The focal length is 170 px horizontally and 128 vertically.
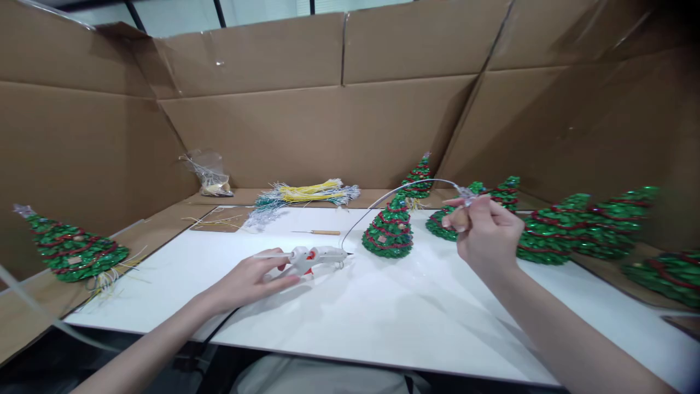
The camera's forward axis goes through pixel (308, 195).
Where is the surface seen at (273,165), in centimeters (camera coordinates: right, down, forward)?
(-13.4, -15.2, 64.8)

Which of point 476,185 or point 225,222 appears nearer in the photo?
point 476,185

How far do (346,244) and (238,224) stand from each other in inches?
12.05

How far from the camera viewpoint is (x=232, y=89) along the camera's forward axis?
617 mm

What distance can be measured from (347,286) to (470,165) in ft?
2.129

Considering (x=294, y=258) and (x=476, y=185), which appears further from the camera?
(x=476, y=185)

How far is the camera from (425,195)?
57.9 centimetres

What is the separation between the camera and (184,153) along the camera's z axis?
67.6cm

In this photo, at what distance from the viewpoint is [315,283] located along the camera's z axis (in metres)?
0.303

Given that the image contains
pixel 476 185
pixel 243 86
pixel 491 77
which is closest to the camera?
pixel 476 185

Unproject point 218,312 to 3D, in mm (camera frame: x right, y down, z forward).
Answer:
(-113, 196, 216)

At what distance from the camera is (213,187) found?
66.6 cm

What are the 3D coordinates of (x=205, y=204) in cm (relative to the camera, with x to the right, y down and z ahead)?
(-38.0, 4.3, 63.2)

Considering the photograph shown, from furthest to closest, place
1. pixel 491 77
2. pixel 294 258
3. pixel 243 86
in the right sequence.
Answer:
pixel 243 86, pixel 491 77, pixel 294 258

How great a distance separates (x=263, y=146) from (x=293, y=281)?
0.557m

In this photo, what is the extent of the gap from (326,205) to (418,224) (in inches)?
10.31

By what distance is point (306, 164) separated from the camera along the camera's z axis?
0.631m

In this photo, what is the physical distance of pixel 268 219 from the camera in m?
0.509

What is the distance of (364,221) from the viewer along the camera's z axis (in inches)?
18.12

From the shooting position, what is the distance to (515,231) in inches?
7.85

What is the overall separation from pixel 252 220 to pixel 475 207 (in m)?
0.481

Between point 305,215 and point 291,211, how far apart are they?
5.1 centimetres
